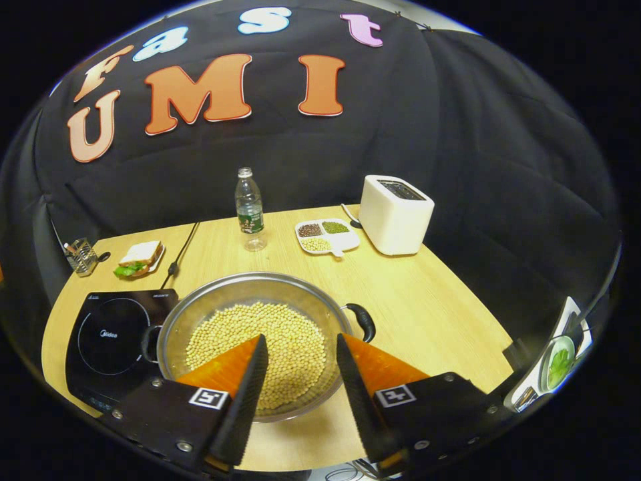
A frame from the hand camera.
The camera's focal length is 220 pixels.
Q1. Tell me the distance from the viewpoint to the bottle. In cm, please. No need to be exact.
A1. Seen from the camera, the bottle lies at a depth of 45 cm.

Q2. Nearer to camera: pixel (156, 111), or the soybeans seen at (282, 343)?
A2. Comparing how far pixel (156, 111) and the soybeans seen at (282, 343) are from the camera, the nearer is the soybeans seen at (282, 343).

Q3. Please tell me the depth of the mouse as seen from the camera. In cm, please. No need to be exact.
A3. This photo doesn't show any mouse.

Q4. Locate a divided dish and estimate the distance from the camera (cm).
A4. (328, 234), 57 cm

